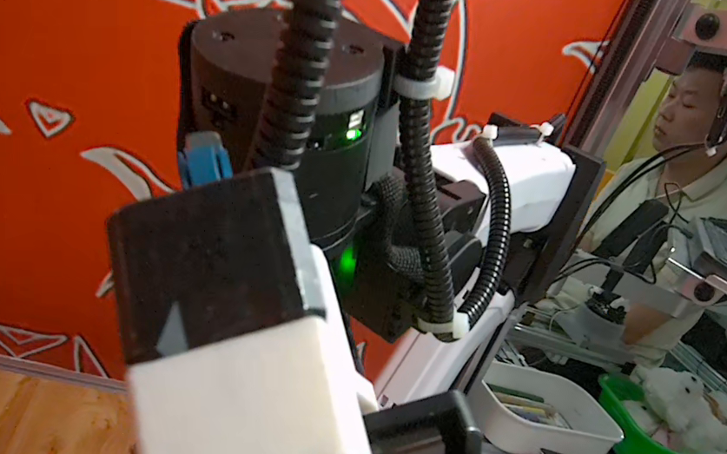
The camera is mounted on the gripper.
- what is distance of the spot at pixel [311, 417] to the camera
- About 3.1 in from the camera.
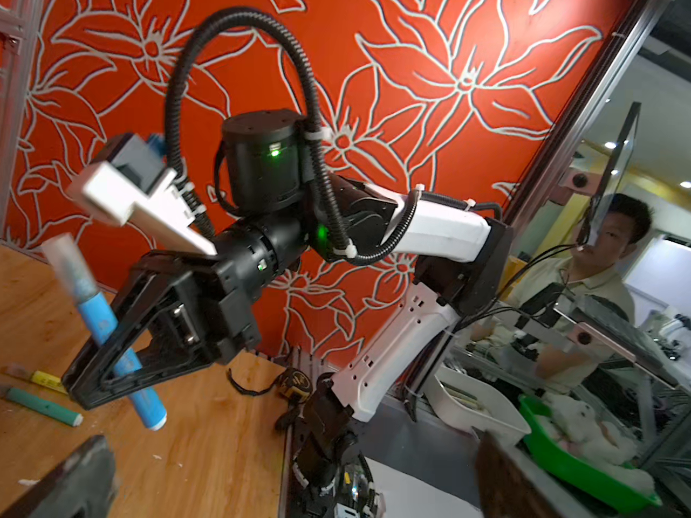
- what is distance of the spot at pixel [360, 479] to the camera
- About 24.0 in from the camera.
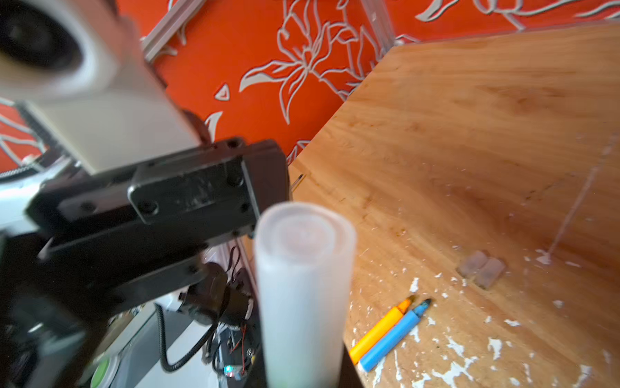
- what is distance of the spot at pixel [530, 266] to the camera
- About 10.8 in from the camera.
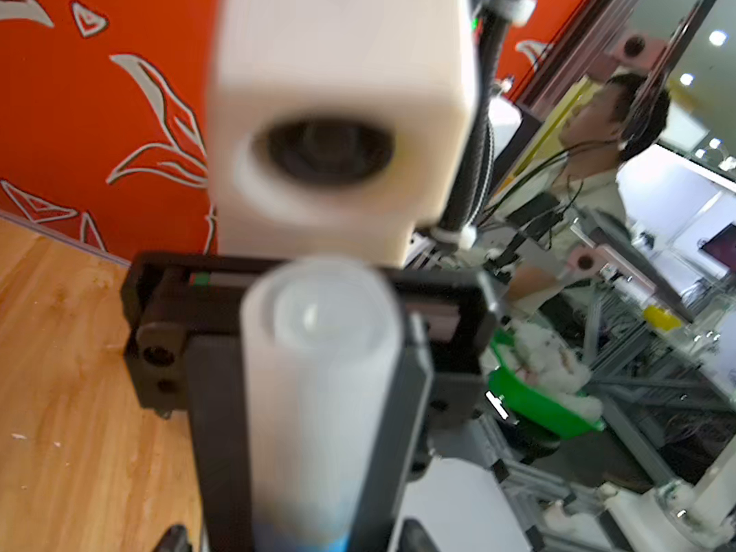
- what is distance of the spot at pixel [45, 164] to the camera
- About 23.5 in from the camera.
